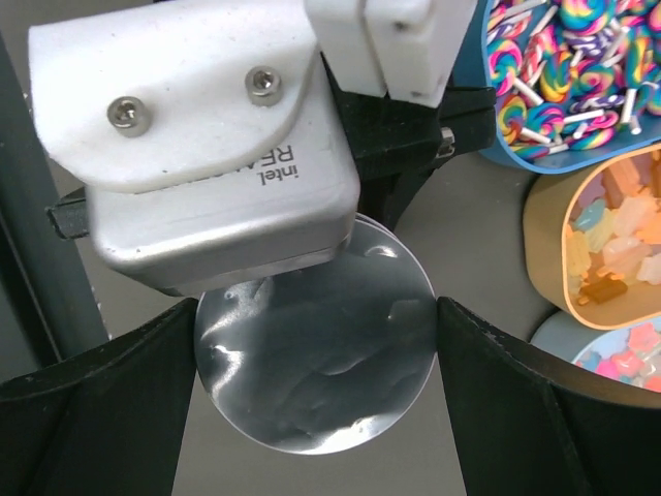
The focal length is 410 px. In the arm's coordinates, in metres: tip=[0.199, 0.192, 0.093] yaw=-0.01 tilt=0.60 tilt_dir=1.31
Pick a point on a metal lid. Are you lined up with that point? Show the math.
Metal lid: at (315, 355)
Where the gripper would land if lowered vertically: (320, 306)
Offset right in the picture ≈ -0.005 m
Offset up in the picture ≈ -0.009 m
Picture right, in the arm's axes = (cos(yaw), sin(yaw)) = (cos(-0.01), sin(-0.01)) = (1.000, -0.010)
Picture up, in the arm's axes = (-sin(yaw), cos(yaw)) = (0.010, 1.000)
Move = offset right × picture right + offset up × picture up = -0.005 × (1.000, -0.010) + (-0.009) × (0.010, 1.000) = (-0.005, -0.009) m
Goal = tip + move = (0.199, 0.192) + (-0.005, -0.009) = (0.194, 0.183) m
Distance to move = √((-0.005)² + (-0.009)²) = 0.010 m
Lined up (within 0.02 m)? 0.010 < 0.02, so yes
